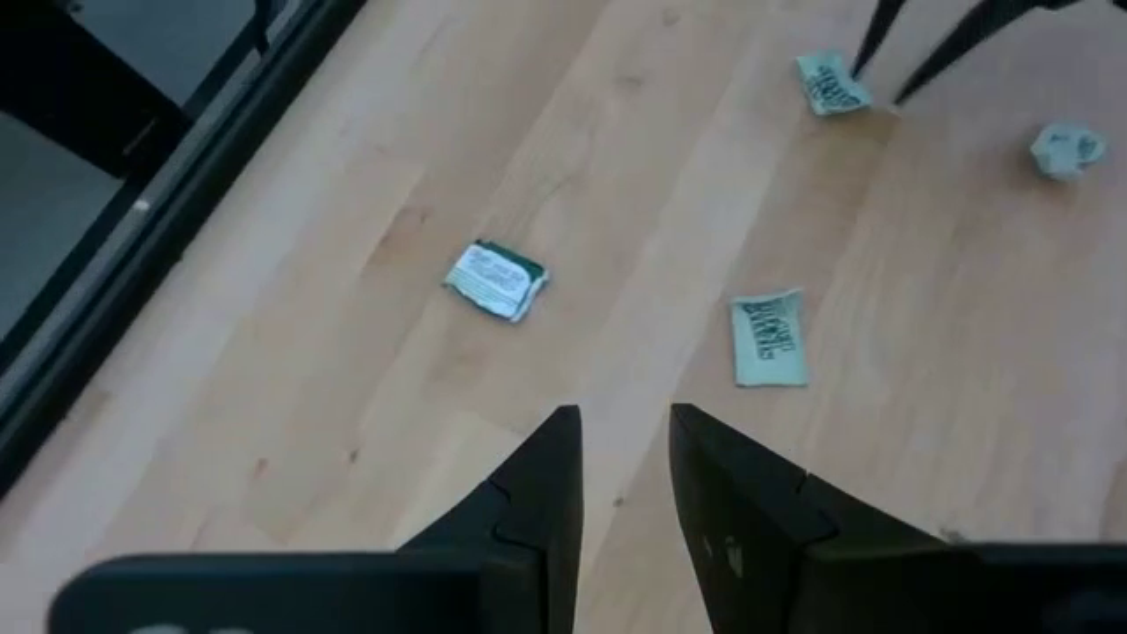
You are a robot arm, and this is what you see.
From the image, the width of the pale green paper packet at (765, 316) is estimated at 1.3 in.
The pale green Stevia packet at (495, 275) has a width of 1.8 in.
The direct distance between the pale green paper packet at (765, 316) and the pale green Stevia packet at (495, 275) works out to 5.7 in.
